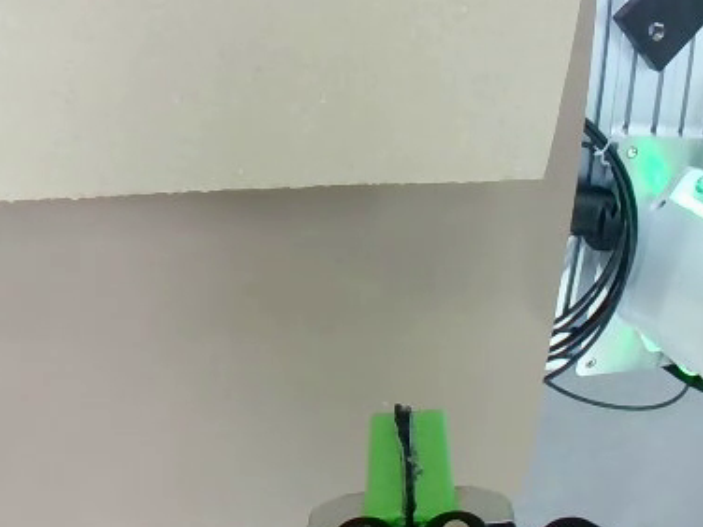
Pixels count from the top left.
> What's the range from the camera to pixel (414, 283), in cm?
40.4 centimeters
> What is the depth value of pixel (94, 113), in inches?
9.6 inches
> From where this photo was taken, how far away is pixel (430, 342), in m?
0.425 meters
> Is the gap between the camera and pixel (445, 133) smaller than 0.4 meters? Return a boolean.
True
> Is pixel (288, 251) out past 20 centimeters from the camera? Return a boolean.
True
